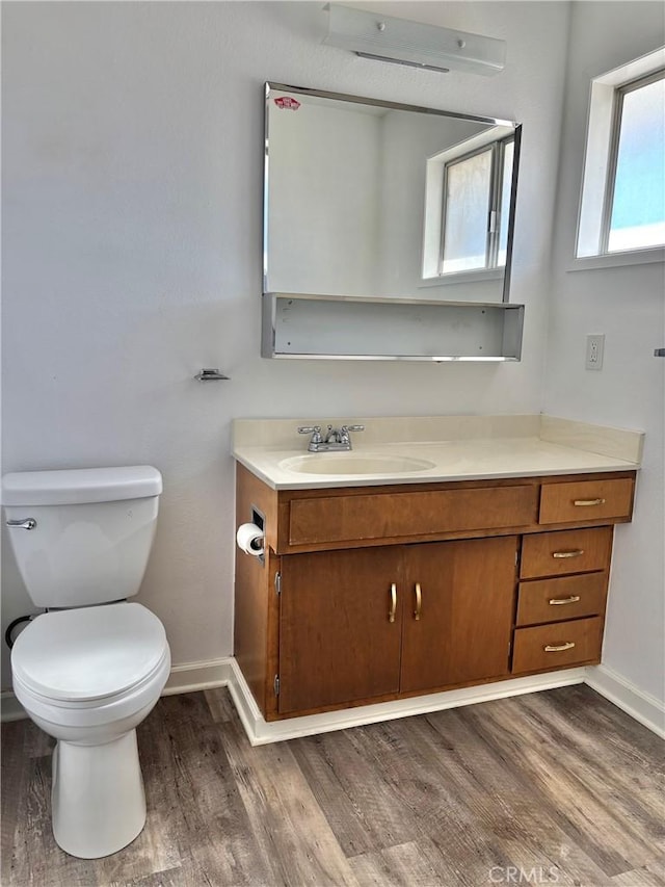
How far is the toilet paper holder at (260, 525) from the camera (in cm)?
202.9
